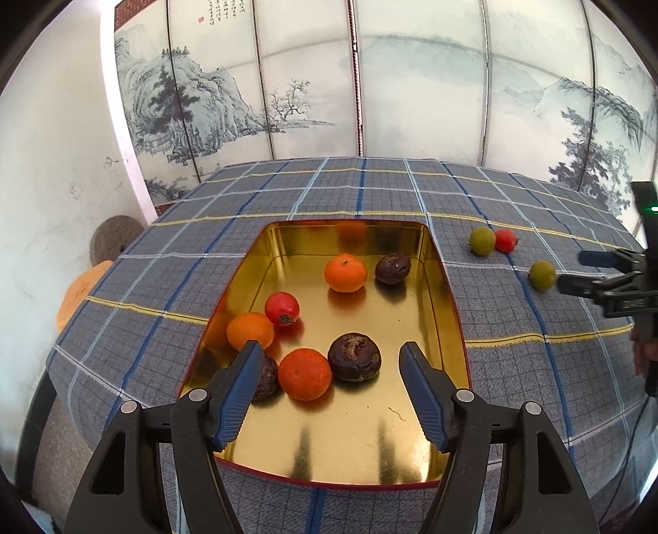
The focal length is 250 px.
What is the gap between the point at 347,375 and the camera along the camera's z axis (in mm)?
166

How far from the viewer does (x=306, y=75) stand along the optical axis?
77.1cm

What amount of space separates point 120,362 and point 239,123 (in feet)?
3.998

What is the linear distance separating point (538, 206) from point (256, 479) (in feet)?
2.064

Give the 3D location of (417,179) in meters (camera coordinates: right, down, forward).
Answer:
(0.182, -0.205, 0.475)

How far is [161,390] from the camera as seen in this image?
6.83 inches

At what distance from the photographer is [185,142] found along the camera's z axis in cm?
109.9

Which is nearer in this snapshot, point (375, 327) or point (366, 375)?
point (366, 375)

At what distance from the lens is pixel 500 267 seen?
0.258m

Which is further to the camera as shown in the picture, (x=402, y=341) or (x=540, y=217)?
(x=540, y=217)

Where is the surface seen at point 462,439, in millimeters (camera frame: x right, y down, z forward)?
(36, 44, 52)

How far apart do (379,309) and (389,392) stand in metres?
0.082

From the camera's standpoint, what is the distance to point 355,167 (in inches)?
21.49

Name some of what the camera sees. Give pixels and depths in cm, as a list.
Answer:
- red fruit (504,240): 26.7 cm

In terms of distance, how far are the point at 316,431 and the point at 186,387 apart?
0.092 meters

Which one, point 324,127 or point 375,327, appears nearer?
point 375,327

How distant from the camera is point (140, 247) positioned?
370mm

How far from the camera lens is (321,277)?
0.886 ft
